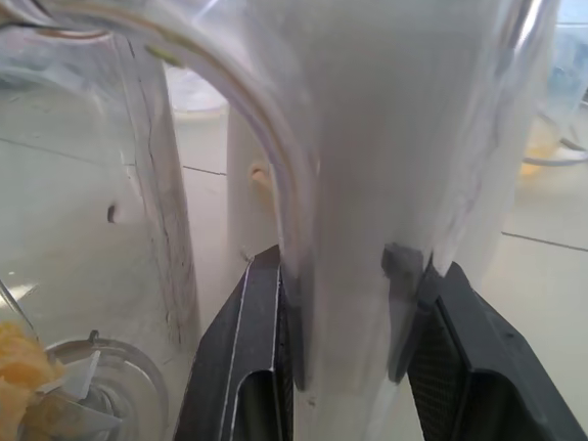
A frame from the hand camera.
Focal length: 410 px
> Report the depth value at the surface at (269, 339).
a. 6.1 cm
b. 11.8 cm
a
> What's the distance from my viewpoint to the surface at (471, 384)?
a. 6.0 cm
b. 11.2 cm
a
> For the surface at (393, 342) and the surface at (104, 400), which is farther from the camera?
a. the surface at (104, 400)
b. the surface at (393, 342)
a
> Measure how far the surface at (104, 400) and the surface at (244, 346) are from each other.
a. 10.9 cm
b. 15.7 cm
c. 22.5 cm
a
